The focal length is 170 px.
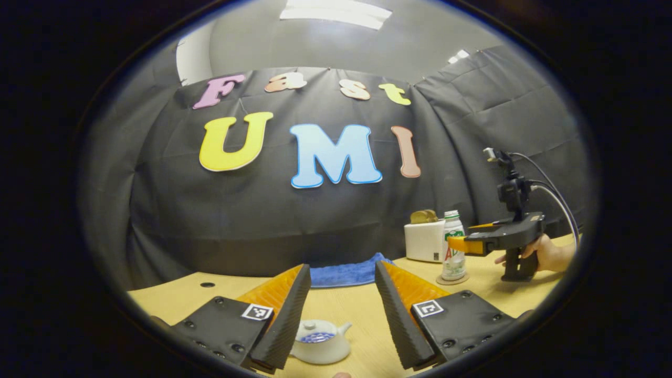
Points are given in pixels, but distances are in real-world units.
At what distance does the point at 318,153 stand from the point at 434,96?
1080 mm

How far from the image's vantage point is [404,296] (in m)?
0.080

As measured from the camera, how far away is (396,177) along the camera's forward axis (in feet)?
2.458

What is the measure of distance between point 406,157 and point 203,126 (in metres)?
1.093

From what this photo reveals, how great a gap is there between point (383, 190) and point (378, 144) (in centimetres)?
26.6

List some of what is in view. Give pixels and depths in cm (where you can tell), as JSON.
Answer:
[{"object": "tabletop", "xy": [346, 305], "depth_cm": 33.4}, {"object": "toaster", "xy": [423, 242], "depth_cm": 56.6}, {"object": "teapot", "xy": [321, 343]}]

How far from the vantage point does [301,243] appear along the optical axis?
0.610 meters

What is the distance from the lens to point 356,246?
2.117 ft

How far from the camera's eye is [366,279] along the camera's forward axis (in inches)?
18.54

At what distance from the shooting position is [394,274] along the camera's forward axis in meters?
0.113

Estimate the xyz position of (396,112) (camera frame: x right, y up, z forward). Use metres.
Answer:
(0.363, 0.564, 0.868)

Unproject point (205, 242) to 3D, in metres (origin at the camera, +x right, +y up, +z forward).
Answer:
(-0.558, -0.232, 0.515)

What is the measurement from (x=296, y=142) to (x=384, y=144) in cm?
42.4

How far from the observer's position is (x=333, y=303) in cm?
35.3

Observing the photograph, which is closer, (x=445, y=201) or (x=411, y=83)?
(x=445, y=201)

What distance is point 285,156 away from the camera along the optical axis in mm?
677

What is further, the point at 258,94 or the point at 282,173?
the point at 258,94

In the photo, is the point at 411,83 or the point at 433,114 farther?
the point at 411,83
